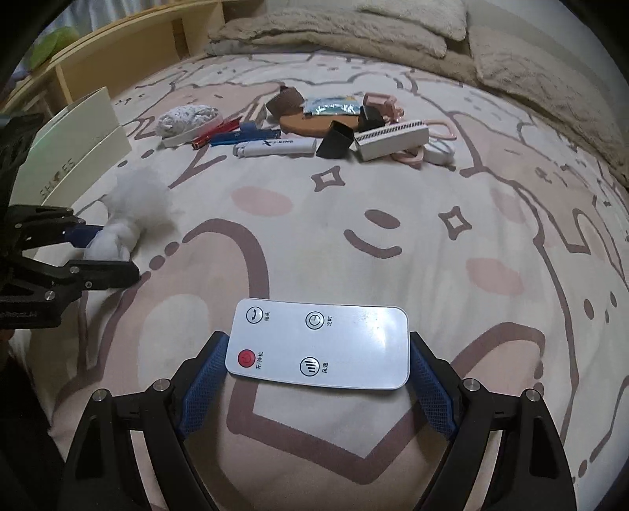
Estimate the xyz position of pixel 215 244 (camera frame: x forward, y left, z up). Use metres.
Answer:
(0.145, 0.065, 0.017)

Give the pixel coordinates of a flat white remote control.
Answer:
(317, 346)

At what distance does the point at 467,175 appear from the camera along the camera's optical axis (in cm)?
18.6

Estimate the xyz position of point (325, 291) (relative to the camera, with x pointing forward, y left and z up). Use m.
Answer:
(0.126, -0.004, -0.011)

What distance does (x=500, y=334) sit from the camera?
0.105 metres

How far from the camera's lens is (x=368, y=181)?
17.4 centimetres

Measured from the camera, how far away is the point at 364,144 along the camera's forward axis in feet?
0.579

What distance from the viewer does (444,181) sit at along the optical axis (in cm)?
17.8

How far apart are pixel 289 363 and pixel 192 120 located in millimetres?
306

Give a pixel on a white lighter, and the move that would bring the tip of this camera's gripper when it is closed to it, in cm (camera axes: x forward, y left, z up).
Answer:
[276, 147], offset (6.6, 3.8, 14.6)

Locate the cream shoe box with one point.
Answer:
(79, 146)

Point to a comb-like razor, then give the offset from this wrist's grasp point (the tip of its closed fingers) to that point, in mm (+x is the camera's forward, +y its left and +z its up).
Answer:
(391, 137), offset (43, -60, 146)

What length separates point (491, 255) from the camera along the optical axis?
13.6cm

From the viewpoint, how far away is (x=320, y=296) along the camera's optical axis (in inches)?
4.88

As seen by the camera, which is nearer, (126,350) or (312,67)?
(126,350)

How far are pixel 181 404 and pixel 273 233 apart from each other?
11.0 cm

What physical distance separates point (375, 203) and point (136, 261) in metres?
0.177

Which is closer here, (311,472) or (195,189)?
(311,472)

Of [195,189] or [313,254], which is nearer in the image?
[313,254]

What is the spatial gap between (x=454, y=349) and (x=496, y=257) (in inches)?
3.10

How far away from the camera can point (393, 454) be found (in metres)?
0.080
